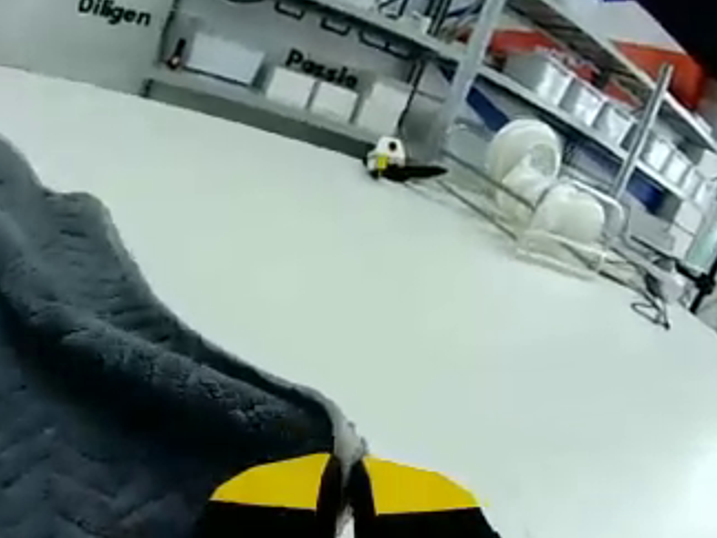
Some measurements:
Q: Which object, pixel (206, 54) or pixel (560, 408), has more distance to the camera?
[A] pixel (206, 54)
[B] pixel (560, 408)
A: A
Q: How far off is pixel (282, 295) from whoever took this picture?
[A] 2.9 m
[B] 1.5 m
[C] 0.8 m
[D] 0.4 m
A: D
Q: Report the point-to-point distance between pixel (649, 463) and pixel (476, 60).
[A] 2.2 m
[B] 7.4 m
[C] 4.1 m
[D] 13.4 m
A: A
